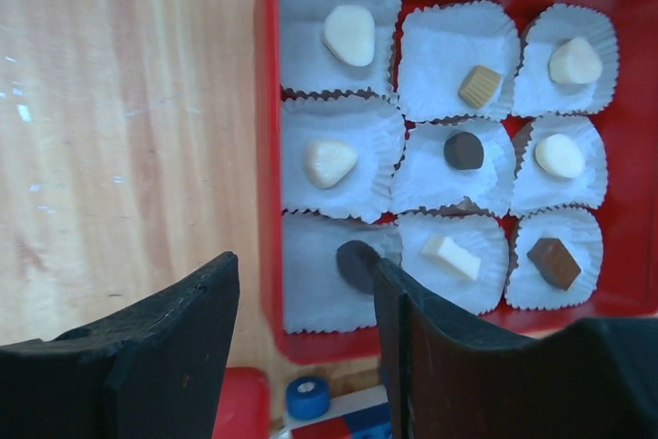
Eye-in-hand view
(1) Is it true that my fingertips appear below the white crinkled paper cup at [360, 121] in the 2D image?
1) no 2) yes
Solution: 2) yes
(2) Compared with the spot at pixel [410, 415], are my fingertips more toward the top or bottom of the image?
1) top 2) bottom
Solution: 1) top
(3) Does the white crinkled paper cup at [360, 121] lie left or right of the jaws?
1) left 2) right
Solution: 2) right
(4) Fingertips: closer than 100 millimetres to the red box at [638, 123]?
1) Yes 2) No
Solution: 2) No
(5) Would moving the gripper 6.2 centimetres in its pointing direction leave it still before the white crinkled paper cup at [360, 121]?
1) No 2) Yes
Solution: 2) Yes
